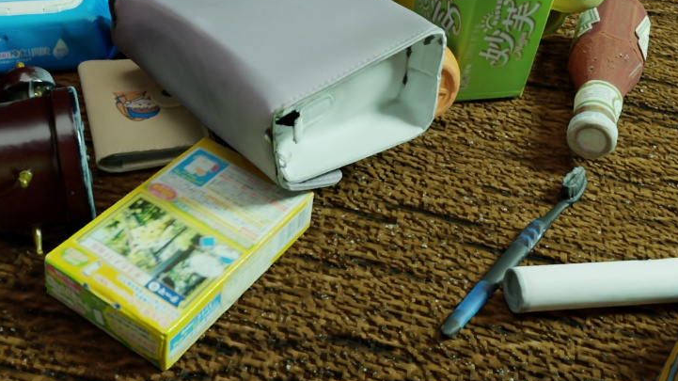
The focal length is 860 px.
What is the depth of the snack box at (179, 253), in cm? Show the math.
Endpoints: (92, 323), (252, 165)
True size ≈ 12.9 cm
Size in the image = √((252 − 92)² + (323 − 165)²) = 225 px
Distance = focal length × true size / size in the image = 860 × 12.9 / 225 = 49.3 cm
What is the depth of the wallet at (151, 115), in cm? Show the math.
Endpoints: (89, 129), (207, 130)
True size ≈ 8.3 cm
Size in the image = √((207 − 89)² + (130 − 129)²) = 118 px
Distance = focal length × true size / size in the image = 860 × 8.3 / 118 = 60.5 cm
